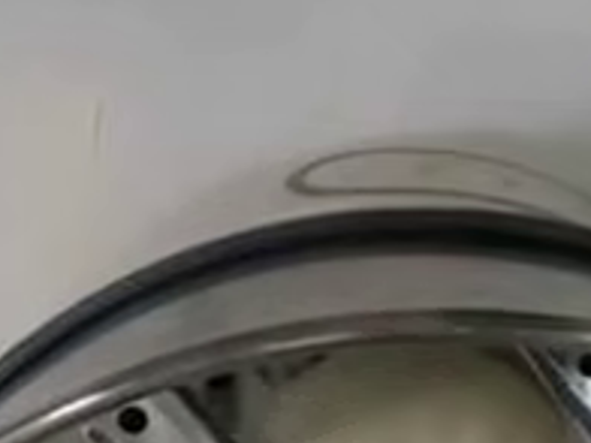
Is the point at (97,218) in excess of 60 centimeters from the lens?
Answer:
No
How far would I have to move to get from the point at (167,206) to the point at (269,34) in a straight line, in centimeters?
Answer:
7.3
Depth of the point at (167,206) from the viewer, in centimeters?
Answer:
37.5
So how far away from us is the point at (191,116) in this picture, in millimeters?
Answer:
369
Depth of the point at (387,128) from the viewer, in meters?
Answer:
0.368
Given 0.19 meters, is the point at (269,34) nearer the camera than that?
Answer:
No
